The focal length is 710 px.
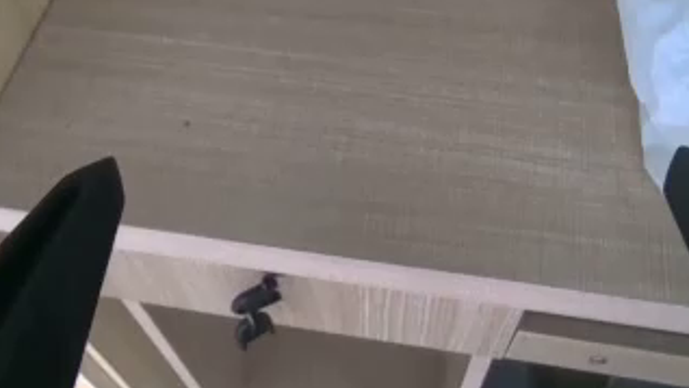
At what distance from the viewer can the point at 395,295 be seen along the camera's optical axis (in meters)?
0.410

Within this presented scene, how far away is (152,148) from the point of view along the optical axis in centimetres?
39.1

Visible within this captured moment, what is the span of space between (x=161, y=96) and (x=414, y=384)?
61.0cm

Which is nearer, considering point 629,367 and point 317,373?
point 629,367

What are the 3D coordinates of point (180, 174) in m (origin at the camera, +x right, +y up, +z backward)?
(-0.088, 0.010, -0.381)

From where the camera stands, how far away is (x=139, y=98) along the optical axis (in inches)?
16.10

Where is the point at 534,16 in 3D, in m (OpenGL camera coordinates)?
(0.116, 0.108, -0.436)

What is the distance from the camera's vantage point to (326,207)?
0.368 m

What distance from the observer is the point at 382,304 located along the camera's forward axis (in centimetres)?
42.6

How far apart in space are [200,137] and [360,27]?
120 mm

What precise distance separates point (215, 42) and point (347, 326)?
0.201 m

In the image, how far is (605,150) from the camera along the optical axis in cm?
38.3

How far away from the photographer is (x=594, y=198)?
0.368 meters

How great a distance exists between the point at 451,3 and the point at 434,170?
0.405 feet

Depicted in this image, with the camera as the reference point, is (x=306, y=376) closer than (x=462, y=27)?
No

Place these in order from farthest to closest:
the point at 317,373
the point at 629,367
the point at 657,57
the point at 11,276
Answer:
the point at 317,373 → the point at 629,367 → the point at 657,57 → the point at 11,276

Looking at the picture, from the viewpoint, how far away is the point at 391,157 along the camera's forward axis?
38.4 cm
